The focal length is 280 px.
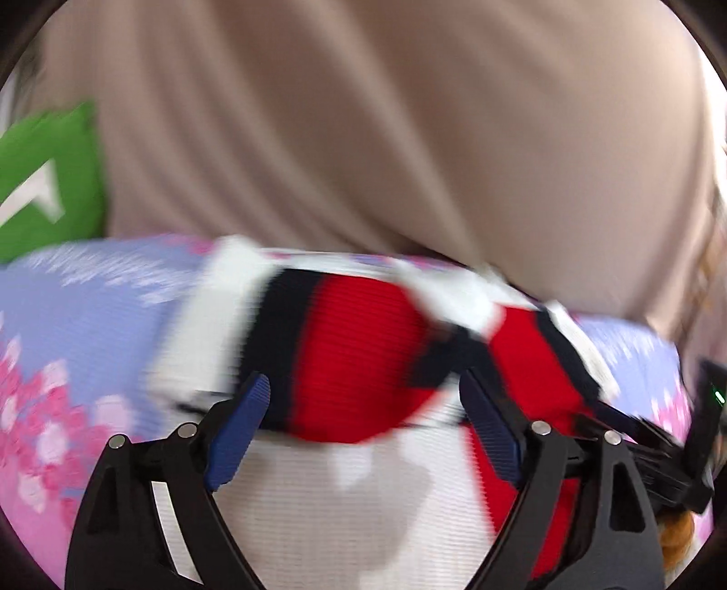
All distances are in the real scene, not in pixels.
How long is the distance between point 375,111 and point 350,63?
0.169 feet

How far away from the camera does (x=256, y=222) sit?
33.4 centimetres

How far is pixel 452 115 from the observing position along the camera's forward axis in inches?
7.99

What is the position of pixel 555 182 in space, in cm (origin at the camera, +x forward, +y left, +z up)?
(22.7, -20.4, 12.1)

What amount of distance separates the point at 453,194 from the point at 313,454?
0.874 ft

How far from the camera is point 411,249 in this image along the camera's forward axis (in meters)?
0.376

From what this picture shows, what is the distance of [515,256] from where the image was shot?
0.318m

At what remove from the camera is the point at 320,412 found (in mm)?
184

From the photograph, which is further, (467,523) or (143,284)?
(143,284)

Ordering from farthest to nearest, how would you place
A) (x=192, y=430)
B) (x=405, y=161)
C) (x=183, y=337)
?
(x=405, y=161), (x=183, y=337), (x=192, y=430)

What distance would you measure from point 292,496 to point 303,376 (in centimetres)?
8.9

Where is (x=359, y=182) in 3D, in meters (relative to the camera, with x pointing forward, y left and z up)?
(0.288, 0.003, 0.124)

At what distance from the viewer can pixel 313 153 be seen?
10.43 inches

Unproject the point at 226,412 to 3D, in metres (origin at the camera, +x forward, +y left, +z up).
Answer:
(0.079, 0.045, -0.039)

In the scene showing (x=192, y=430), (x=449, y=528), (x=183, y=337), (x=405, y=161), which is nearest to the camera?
(x=192, y=430)

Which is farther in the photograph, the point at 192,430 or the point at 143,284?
the point at 143,284

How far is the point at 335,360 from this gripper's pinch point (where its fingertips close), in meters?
0.086

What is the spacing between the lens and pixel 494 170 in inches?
9.24

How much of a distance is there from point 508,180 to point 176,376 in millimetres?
343

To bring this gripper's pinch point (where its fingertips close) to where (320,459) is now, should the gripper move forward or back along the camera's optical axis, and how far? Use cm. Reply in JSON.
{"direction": "forward", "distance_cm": 3.2}

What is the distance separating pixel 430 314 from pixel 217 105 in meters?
0.312

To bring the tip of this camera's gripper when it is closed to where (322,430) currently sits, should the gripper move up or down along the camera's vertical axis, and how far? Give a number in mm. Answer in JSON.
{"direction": "down", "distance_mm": 59}

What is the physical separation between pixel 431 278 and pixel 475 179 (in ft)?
0.408

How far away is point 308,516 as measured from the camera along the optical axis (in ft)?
0.422

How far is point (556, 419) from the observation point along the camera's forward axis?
21.2cm

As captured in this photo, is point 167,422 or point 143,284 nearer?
point 167,422

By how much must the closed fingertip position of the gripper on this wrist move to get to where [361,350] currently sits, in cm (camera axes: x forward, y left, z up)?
(9.3, 0.1, -0.9)
